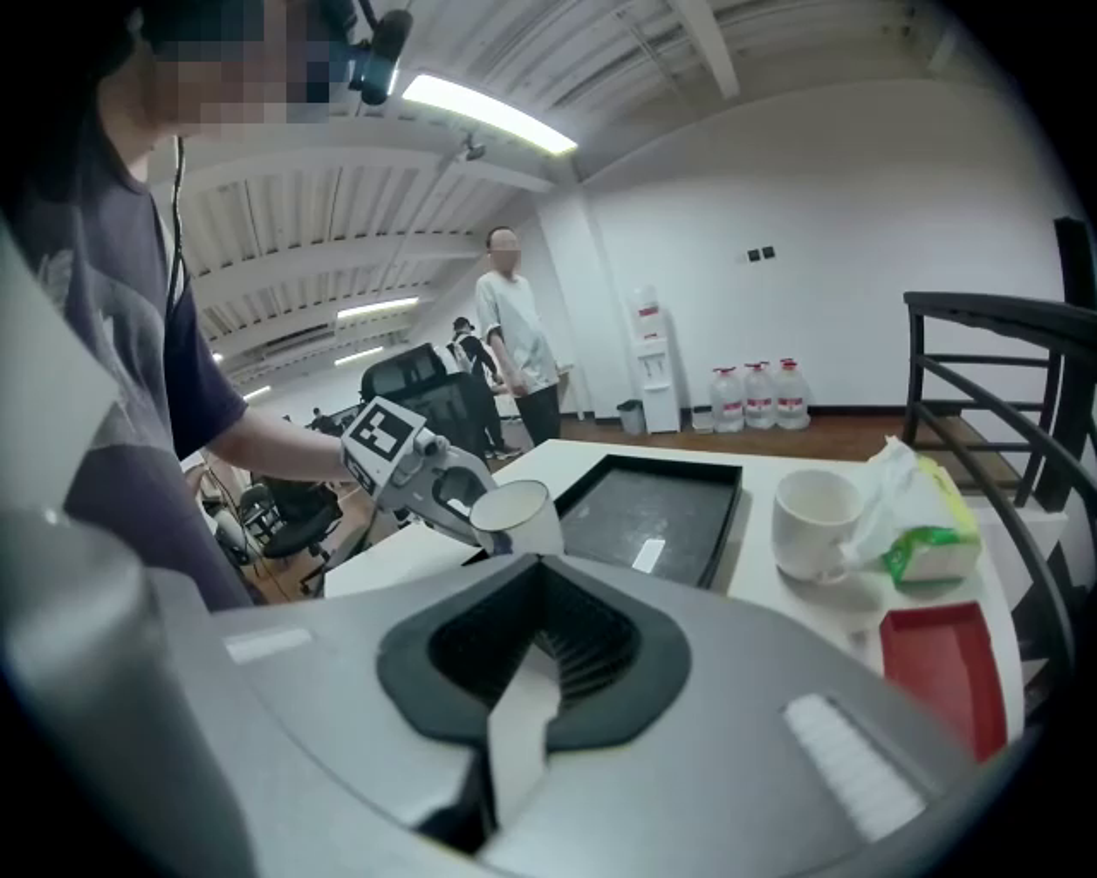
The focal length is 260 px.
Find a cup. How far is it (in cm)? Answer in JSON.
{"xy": [516, 520], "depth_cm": 20.1}
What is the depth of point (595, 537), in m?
0.306
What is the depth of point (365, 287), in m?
3.549
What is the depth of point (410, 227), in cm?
214.1
